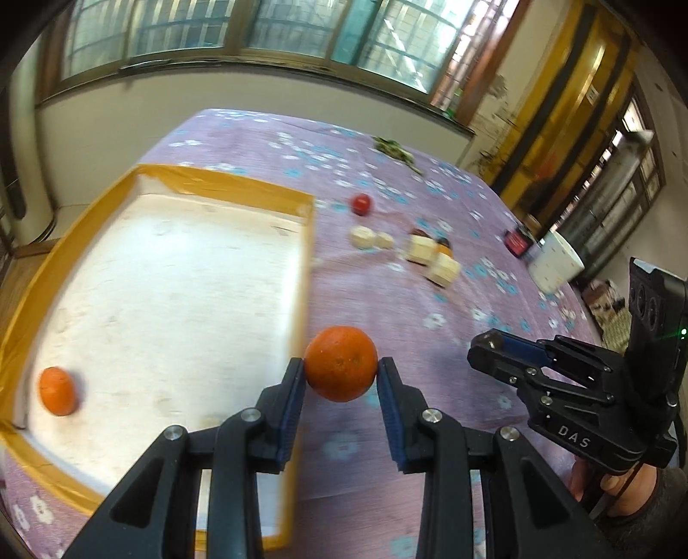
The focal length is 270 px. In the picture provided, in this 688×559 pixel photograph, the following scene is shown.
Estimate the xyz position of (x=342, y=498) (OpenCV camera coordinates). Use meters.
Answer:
(0.002, 0.138, 0.142)

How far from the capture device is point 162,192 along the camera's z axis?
0.823 feet

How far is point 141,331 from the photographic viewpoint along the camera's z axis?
162mm

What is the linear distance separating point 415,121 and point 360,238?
1.269 m

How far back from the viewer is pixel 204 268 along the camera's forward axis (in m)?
0.220

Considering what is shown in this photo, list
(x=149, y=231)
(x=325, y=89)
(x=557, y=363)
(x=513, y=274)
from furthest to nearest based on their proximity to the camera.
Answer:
1. (x=325, y=89)
2. (x=513, y=274)
3. (x=149, y=231)
4. (x=557, y=363)

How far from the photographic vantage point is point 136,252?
0.199 meters

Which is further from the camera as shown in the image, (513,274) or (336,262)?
(513,274)

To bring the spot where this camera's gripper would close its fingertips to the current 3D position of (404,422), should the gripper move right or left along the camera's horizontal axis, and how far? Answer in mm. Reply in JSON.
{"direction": "right", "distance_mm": 21}

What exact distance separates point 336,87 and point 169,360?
132.9cm

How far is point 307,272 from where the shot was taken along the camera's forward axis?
0.676ft

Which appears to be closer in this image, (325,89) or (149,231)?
(149,231)

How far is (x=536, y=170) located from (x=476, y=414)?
159.9 centimetres

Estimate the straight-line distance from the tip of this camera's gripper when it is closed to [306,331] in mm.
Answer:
92

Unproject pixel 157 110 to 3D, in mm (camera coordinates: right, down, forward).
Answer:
(-912, -929, 835)

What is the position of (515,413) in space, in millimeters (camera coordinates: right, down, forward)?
(194, 130, 223)

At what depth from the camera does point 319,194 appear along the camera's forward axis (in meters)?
0.360

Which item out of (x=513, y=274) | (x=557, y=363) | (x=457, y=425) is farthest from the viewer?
(x=513, y=274)

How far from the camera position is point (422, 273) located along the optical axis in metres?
0.316

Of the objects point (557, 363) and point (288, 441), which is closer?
point (288, 441)

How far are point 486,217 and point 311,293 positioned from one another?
1.683 ft

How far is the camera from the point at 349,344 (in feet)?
0.364

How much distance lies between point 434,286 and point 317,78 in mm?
1205

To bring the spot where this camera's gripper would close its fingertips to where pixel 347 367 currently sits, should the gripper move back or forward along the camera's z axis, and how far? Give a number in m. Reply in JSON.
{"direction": "back", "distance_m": 0.024}

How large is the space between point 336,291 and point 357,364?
0.150 m

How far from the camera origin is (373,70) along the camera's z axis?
40.31 inches

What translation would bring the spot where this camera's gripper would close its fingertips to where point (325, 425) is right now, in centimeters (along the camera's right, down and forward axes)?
(-1.0, 5.8, 4.4)
